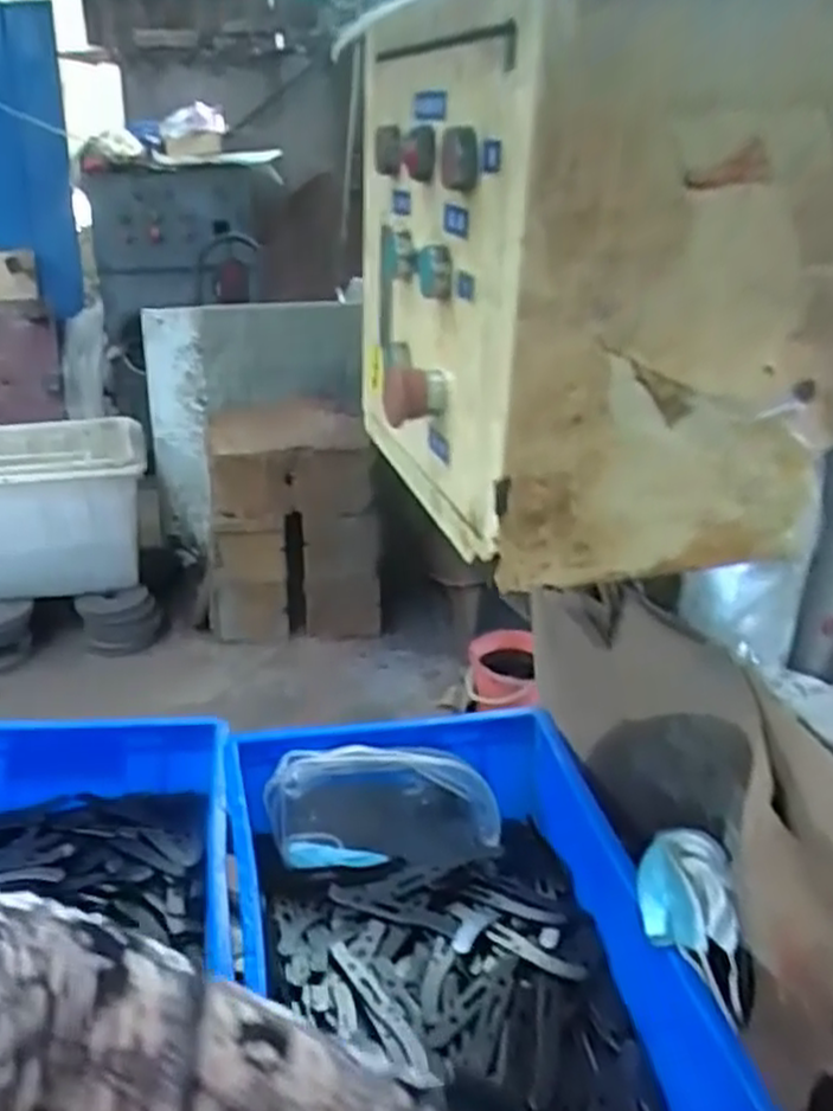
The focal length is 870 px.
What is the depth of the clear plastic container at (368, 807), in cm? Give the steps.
Edges: (265, 810), (496, 802)
True size ≈ 21.1 cm
Apparent size = sqrt((496 - 265)^2 + (810 - 802)^2) = 231 px
Depth = focal length * true size / apparent size = 870 * 21.1 / 231 = 79.5 cm
